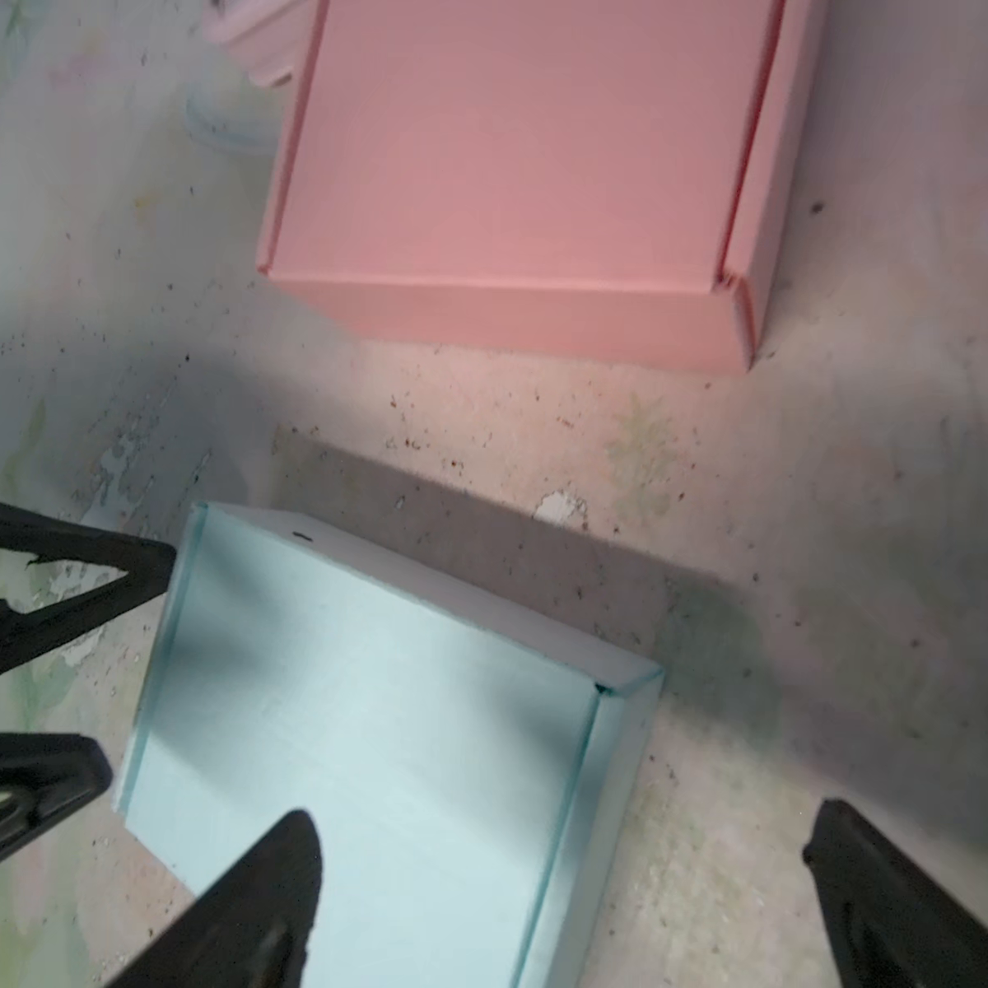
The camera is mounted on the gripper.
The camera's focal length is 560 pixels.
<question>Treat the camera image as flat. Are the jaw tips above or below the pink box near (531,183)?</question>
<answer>In the camera image, the jaw tips are below the pink box near (531,183).</answer>
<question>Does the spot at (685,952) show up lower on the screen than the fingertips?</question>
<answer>Yep.</answer>
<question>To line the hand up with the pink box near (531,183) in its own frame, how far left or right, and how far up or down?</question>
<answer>Shift 0.2 in to the left and 3.7 in up.</answer>
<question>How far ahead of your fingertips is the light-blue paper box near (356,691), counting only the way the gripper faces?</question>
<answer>Still 2.0 in.</answer>
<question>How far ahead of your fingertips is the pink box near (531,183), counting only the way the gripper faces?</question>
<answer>Still 3.8 in.</answer>
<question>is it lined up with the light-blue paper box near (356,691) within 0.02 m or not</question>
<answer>Nope.</answer>
